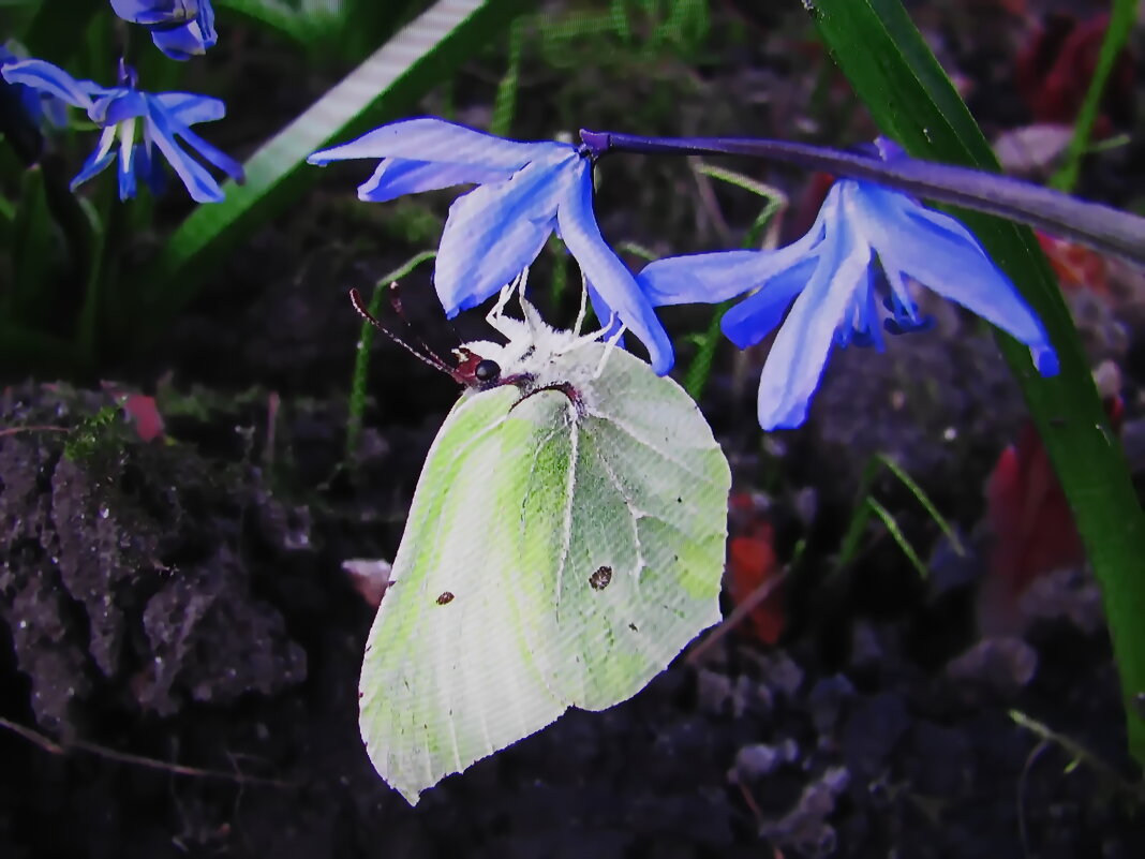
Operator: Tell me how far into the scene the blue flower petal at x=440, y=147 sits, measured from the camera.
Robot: 10 cm
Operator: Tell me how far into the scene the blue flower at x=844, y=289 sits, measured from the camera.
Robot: 10 cm
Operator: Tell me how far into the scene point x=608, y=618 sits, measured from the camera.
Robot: 12 cm
